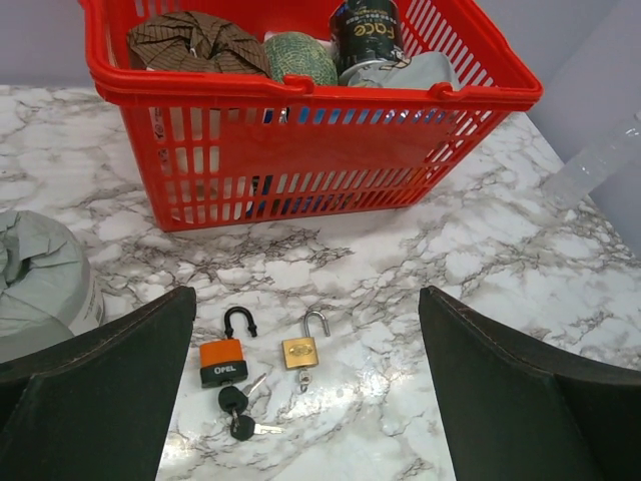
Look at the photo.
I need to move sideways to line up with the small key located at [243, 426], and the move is 2.8 inches to the left.
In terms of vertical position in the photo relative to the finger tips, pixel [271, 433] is further down.
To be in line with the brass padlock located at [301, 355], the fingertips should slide 0.7 inches to the left.
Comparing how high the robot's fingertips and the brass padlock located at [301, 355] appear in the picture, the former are higher.
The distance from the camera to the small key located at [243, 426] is 15.0 inches.
